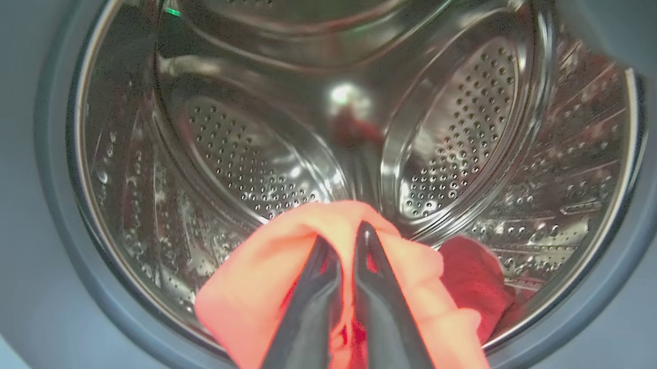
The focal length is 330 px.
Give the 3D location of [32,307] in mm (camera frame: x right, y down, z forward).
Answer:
(-135, 57, 149)

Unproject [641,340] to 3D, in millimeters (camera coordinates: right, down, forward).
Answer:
(147, 74, 137)

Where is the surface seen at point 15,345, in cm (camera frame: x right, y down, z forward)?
(-13.1, 6.8, 13.6)

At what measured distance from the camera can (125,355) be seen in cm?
20.2

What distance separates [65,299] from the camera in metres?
0.17

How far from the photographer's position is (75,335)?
0.568ft

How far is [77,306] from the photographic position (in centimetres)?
18.1

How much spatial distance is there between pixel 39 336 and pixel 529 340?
27.5 cm

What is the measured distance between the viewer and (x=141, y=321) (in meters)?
0.23

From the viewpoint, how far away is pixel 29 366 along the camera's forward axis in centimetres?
14.1

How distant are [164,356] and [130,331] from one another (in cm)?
3.1

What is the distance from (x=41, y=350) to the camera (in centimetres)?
14.9

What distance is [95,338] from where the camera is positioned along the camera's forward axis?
0.18 m

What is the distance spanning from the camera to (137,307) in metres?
0.23

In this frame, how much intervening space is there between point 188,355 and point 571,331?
256mm
